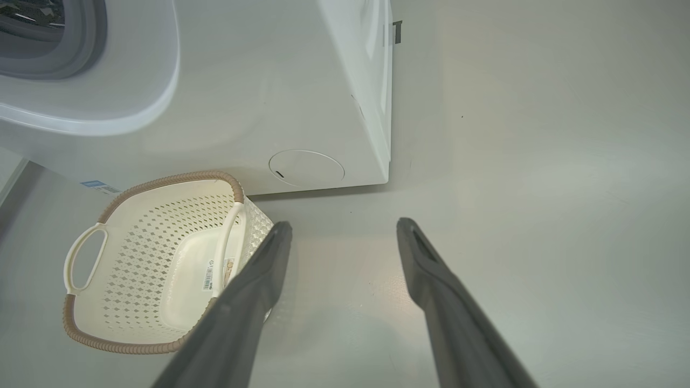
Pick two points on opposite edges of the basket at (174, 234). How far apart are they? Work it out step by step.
True span ≈ 25.9 cm
Opposite edges: (86, 345), (224, 173)
Span in the image = √((224 - 86)² + (345 - 173)²) = 221 px
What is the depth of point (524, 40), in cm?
45.9
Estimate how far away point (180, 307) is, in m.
0.443
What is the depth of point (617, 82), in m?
0.366
